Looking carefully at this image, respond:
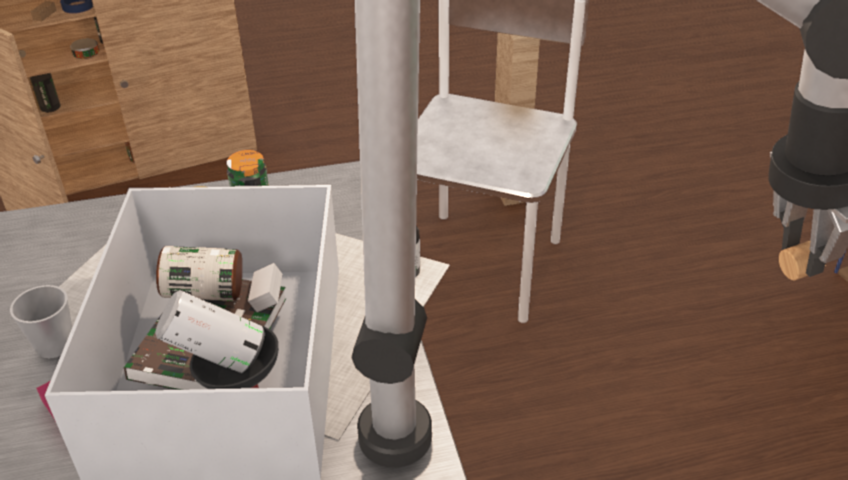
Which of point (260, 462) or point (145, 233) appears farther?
point (145, 233)

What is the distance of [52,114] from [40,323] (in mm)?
1872

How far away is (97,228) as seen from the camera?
5.033ft

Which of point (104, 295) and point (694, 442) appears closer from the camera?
point (104, 295)

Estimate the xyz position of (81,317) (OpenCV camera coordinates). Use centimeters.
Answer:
(-43.0, 9.7, 112.2)

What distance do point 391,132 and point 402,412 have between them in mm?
411

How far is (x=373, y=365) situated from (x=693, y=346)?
1.684 metres

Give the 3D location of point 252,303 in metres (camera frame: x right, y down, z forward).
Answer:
(-0.243, 0.090, 1.267)

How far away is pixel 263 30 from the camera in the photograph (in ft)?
13.288

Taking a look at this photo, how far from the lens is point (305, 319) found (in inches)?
53.06

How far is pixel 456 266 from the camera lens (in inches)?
109.34

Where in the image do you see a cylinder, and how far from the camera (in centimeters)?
[795,261], 85.9 centimeters

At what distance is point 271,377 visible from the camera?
1.258 meters

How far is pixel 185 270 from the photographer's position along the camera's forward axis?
48.94 inches

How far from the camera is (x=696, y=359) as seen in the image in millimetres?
2464

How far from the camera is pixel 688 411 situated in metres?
2.323

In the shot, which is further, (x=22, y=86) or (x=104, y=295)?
(x=22, y=86)

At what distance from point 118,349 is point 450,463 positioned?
494 mm
